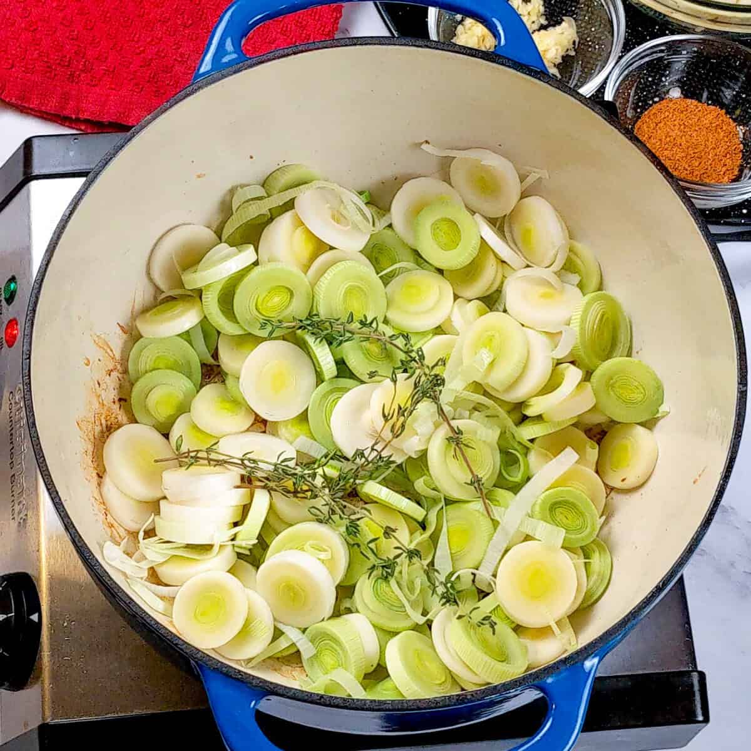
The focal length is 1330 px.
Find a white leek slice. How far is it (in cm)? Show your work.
Location: (523, 507)
Edges: (480, 571), (568, 447)
Apparent size = √((568 − 480)² + (571 − 447)²) = 152 px
Physical size ≈ 6.0 cm
Distance = focal length × physical size / apparent size = 1330 × 6.0 / 152 = 52.5 cm
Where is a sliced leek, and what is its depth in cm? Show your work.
Location: (278, 380)
Edges: (275, 341), (279, 419)
Apparent size = √((279 − 275)² + (419 − 341)²) = 78 px
Physical size ≈ 3.2 cm
Distance = focal length × physical size / apparent size = 1330 × 3.2 / 78 = 54.6 cm
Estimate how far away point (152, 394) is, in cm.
54.3
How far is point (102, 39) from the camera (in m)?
0.697
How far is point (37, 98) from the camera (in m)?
0.690
